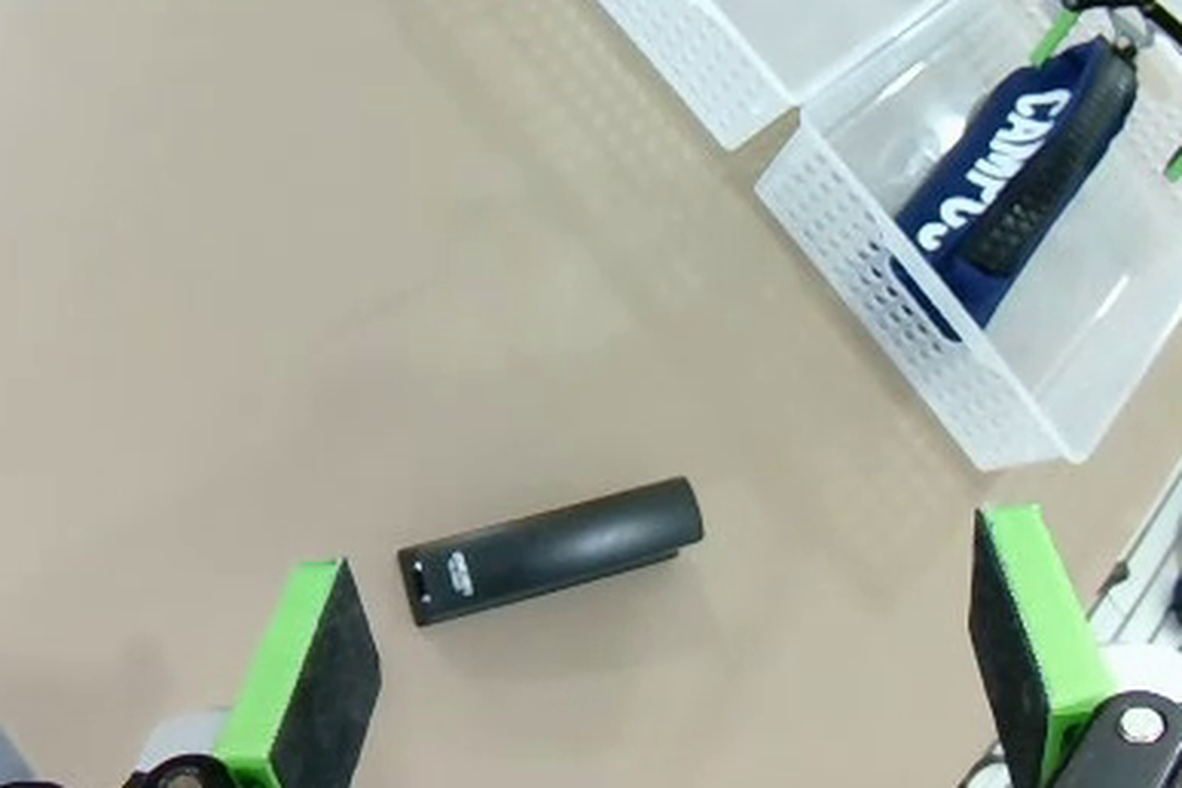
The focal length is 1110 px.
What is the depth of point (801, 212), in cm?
54.2
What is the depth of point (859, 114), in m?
0.60
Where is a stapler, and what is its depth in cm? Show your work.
Position in the image: (551, 551)
Edge pixels: (408, 589), (701, 512)
Span in pixels = sqrt((701 - 408)^2 + (589 - 512)^2) = 303 px
Physical span: about 11.9 cm
Distance from the camera = focal length * physical span / span in pixels = 1110 * 11.9 / 303 = 43.6 cm
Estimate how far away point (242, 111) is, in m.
0.49
